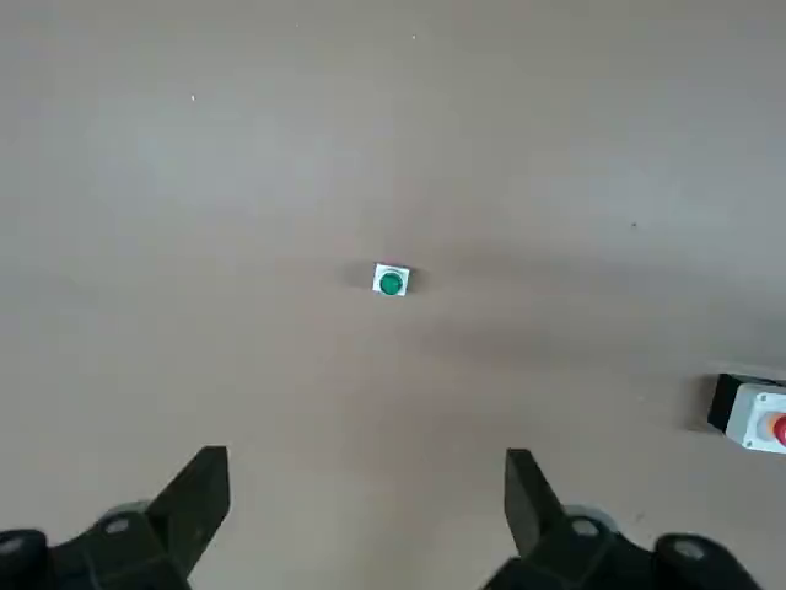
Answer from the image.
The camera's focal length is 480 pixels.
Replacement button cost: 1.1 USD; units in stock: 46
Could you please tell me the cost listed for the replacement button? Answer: 1.1 USD
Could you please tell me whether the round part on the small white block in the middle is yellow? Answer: No, the round part on the small white block is green.
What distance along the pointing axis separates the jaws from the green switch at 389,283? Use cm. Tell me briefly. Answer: 35.7 cm from the fingertips.
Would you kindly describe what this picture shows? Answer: The picture shows a plain greyish-beige surface with a small white block bearing a green circle near the centre, a black and white box with a red button at the right edge, and two black gripper fingers at the bottom.
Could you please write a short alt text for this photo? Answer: Two black gripper fingers above a plain greyish surface with a small white block with a green circle and a box with a red button.
